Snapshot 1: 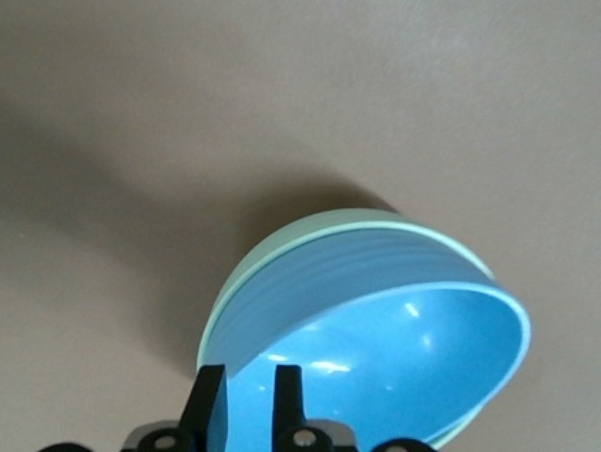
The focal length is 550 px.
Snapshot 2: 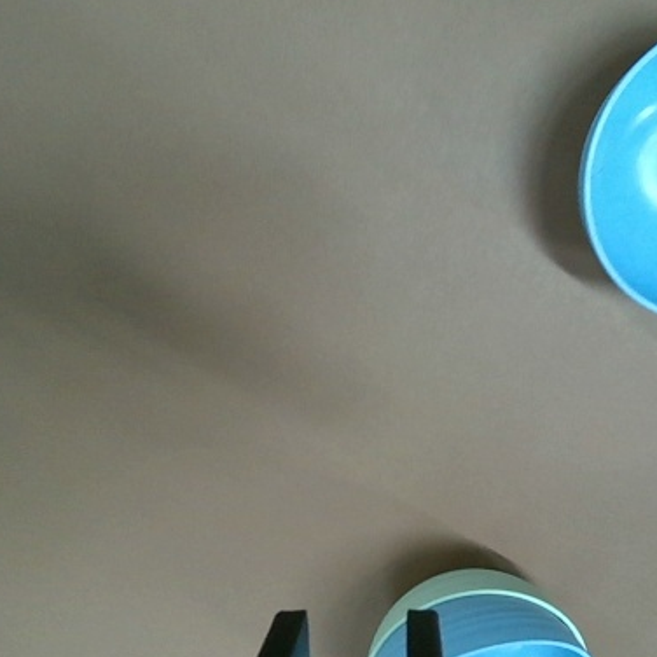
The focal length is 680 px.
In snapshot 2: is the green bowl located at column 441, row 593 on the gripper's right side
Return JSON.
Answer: {"value": true}
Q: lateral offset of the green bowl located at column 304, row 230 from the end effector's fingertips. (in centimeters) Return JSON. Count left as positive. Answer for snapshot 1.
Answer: {"left_cm": -1.7}
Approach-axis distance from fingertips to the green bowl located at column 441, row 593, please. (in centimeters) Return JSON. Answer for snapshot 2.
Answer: {"value_cm": 21.3}
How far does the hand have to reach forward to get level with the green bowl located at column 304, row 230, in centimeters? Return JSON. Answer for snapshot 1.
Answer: {"value_cm": 5.3}
